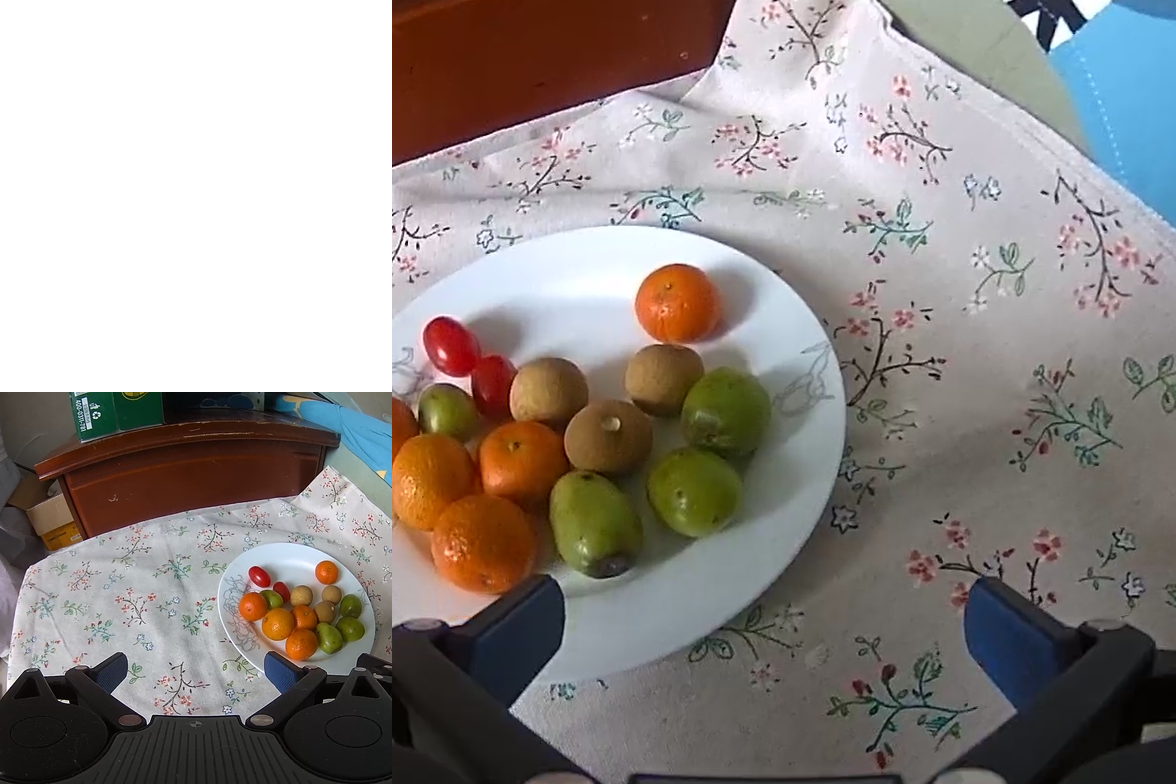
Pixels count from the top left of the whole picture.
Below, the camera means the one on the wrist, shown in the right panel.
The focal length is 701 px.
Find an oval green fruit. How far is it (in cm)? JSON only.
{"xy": [592, 523], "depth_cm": 20.5}
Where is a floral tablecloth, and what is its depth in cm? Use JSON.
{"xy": [1102, 448], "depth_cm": 24.3}
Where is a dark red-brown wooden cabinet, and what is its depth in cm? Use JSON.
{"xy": [426, 36], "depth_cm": 29.8}
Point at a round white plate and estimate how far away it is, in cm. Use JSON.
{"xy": [774, 317], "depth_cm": 27.5}
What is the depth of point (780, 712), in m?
0.196
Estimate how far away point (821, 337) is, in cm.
26.4
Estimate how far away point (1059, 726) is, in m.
0.065
